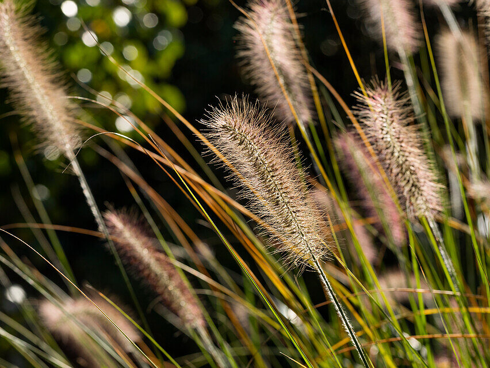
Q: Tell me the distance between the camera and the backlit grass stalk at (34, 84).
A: 534 millimeters
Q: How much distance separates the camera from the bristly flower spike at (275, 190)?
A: 390 millimeters
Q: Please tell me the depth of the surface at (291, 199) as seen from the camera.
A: 393 millimeters
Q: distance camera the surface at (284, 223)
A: 389 millimeters
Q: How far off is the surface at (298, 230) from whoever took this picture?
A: 387 millimeters
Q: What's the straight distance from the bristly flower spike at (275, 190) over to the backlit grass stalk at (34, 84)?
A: 220 millimeters
